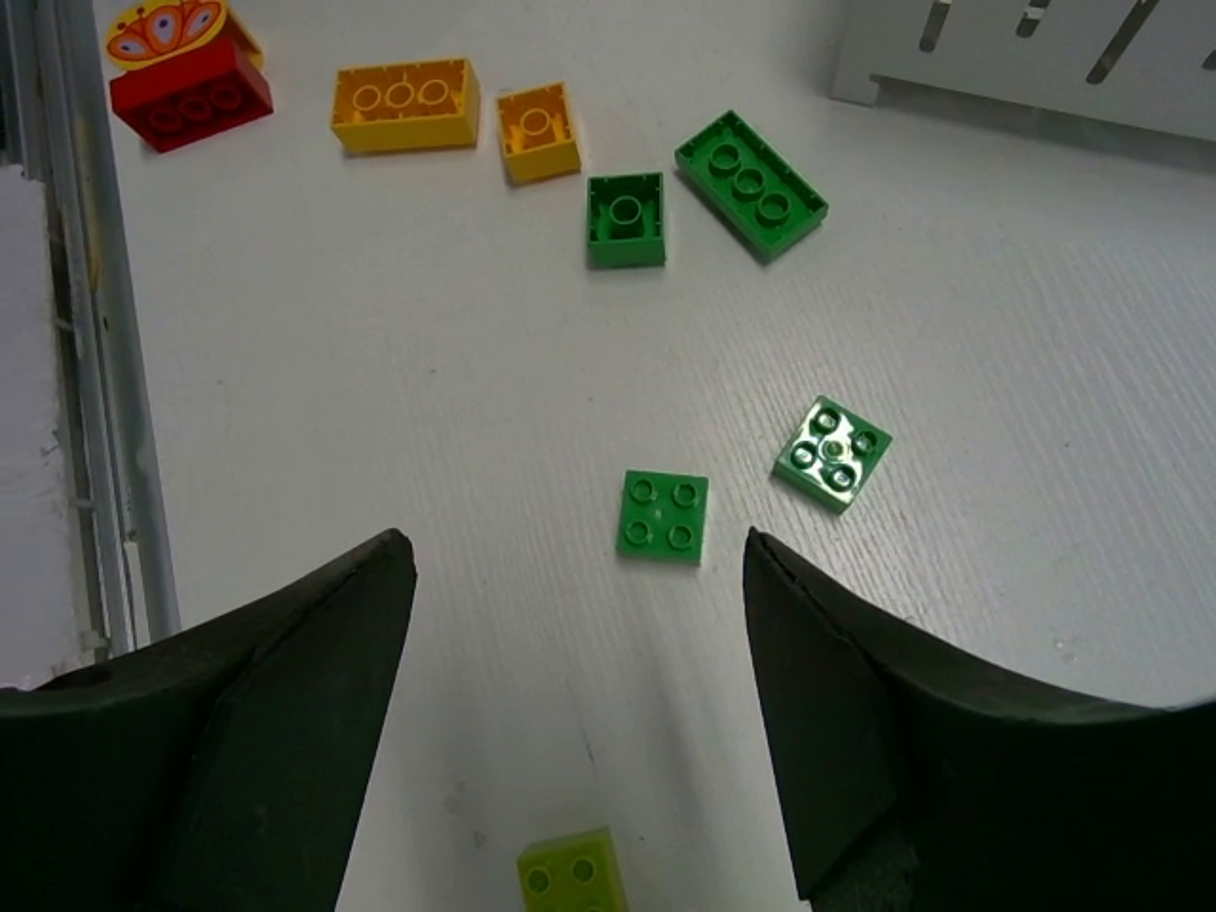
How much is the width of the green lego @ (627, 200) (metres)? roughly 0.032m
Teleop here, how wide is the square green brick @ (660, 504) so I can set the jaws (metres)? roughly 0.031m
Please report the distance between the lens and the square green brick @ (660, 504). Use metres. Roughly 0.282m.
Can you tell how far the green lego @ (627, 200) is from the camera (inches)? Somewhere near 12.2in.
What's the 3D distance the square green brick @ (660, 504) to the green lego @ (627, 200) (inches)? Roughly 5.1in in a straight line.
